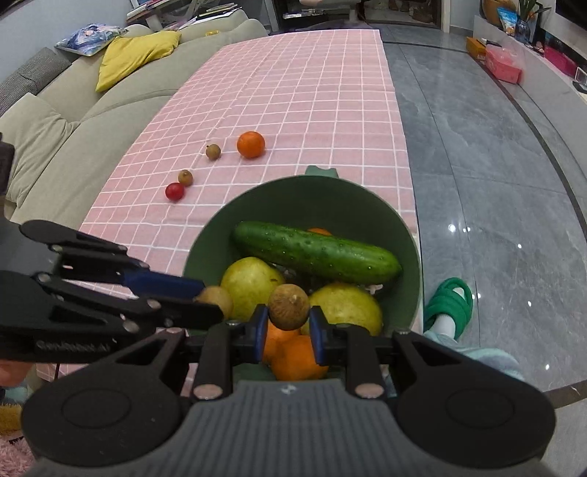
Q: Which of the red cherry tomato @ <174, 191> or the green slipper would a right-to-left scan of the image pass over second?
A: the red cherry tomato
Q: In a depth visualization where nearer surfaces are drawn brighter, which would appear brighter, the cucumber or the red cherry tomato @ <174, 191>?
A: the cucumber
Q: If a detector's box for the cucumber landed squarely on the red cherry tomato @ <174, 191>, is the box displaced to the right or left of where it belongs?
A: left
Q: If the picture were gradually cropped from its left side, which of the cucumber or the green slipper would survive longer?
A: the green slipper
